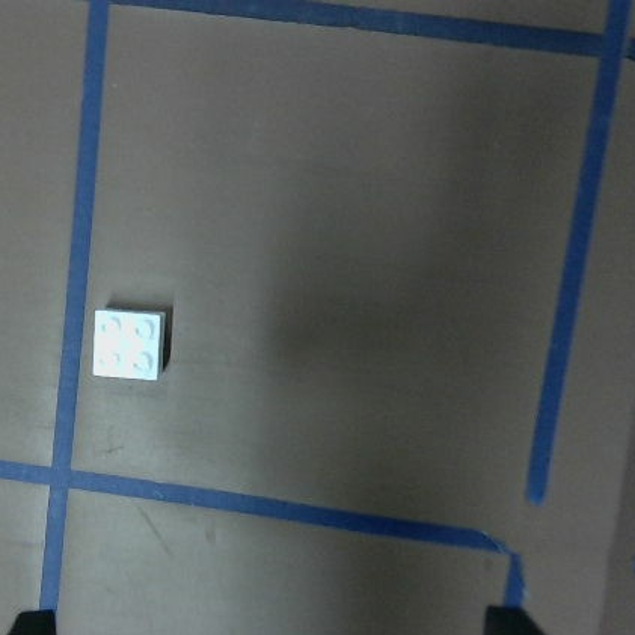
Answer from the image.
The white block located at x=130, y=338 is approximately 3 cm in width.
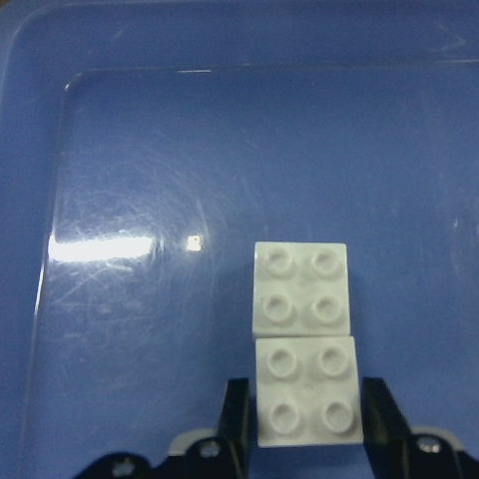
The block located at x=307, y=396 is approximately 3 cm in width.
